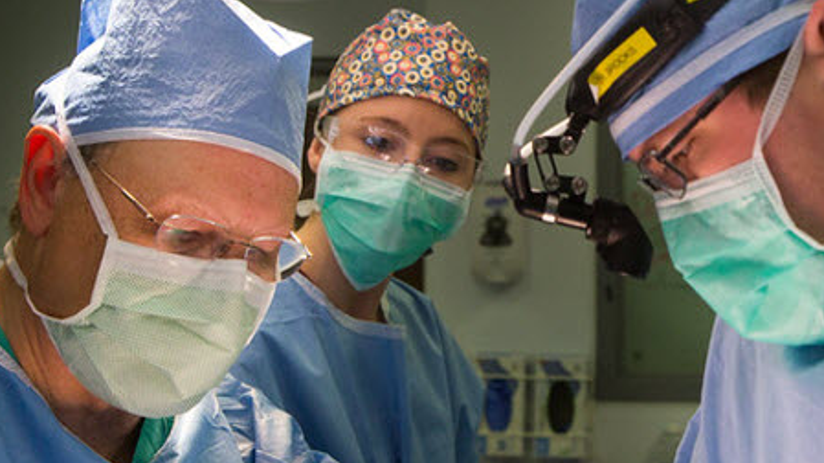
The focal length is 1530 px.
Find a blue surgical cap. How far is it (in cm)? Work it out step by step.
Pixel: (180, 68)
Edge pixels: (77, 46), (301, 94)
Apparent size = sqrt((301 - 77)**2 + (94 - 46)**2) = 229 px
Real size ~ 13.5 cm
Depth = focal length * real size / apparent size = 1530 * 13.5 / 229 = 90.2 cm
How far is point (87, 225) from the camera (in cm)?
88.3
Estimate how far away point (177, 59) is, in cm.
90.1
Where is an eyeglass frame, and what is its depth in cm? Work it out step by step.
Pixel: (224, 232)
Edge pixels: (92, 166), (301, 263)
Apparent size = sqrt((301 - 92)**2 + (263 - 166)**2) = 230 px
Real size ~ 14.4 cm
Depth = focal length * real size / apparent size = 1530 * 14.4 / 230 = 95.8 cm
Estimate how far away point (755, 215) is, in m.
0.813
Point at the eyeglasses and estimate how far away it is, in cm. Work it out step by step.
Pixel: (221, 241)
Edge pixels: (98, 171), (300, 265)
Apparent size = sqrt((300 - 98)**2 + (265 - 171)**2) = 223 px
Real size ~ 13.2 cm
Depth = focal length * real size / apparent size = 1530 * 13.2 / 223 = 90.6 cm
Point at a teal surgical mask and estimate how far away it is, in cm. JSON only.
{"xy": [784, 256], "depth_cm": 82.3}
